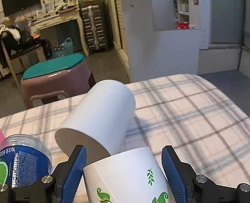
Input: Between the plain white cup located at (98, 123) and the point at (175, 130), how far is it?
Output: 11.4 cm
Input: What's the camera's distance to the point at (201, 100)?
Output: 25.4 cm
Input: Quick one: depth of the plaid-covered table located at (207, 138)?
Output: 18.9 cm
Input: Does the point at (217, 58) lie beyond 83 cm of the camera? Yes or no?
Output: Yes
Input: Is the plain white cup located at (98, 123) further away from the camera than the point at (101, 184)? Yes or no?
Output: Yes
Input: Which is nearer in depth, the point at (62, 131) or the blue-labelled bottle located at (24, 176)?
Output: The blue-labelled bottle located at (24, 176)
